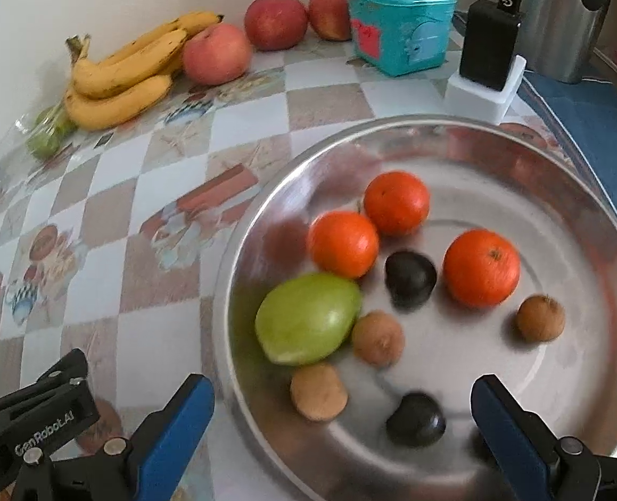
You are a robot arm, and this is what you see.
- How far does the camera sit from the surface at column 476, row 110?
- 21.4 cm.
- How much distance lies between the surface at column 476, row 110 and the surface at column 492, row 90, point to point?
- 2.2 cm.
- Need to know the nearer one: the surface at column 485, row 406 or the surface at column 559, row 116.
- The surface at column 485, row 406.
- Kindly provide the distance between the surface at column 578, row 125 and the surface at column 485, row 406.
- 29.1 cm.
